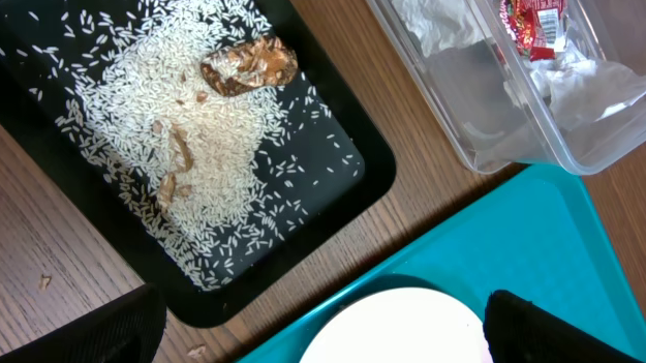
Depth to the spot at pixel (411,146), please. -> 29 cm
Between the spot at pixel (523,272) and the spot at pixel (235,286), which is further from where the shot was taken? -> the spot at pixel (523,272)
Could you work out the distance between the spot at pixel (635,100) and the spot at pixel (194,301)? -> 34 cm
